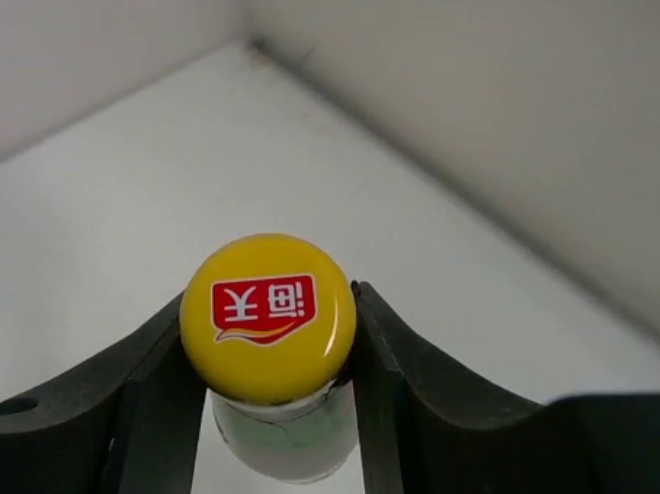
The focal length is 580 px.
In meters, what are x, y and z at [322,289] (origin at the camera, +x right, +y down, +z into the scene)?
(-0.002, 0.008, 0.108)

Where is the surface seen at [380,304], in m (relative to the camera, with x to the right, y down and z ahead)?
(0.011, 0.013, 0.128)

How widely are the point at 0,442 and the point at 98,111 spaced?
0.65 m

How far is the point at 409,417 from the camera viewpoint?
2.76 inches

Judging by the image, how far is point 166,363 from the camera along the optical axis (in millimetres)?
95

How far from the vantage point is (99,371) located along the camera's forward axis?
89mm

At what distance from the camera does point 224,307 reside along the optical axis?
10.7 cm

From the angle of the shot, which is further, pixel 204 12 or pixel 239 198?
pixel 204 12

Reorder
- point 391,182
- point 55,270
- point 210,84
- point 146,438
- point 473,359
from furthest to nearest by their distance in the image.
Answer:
1. point 210,84
2. point 391,182
3. point 55,270
4. point 473,359
5. point 146,438

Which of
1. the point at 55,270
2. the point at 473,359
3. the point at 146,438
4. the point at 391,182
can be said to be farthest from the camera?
the point at 391,182

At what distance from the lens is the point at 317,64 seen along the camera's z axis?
0.65 m

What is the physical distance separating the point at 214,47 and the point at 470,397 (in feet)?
2.23

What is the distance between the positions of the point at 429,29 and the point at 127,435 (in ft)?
1.61

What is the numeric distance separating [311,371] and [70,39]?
593 millimetres

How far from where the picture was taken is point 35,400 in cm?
7.6

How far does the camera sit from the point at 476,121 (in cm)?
52.4

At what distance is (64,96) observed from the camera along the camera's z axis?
610 mm

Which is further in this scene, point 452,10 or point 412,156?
point 412,156

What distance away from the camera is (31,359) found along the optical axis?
18.02 inches

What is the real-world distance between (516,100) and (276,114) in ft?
0.83

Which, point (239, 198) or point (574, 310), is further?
point (239, 198)

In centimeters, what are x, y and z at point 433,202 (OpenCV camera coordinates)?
(9.7, -4.2, 54.2)

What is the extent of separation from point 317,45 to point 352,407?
56.1 centimetres
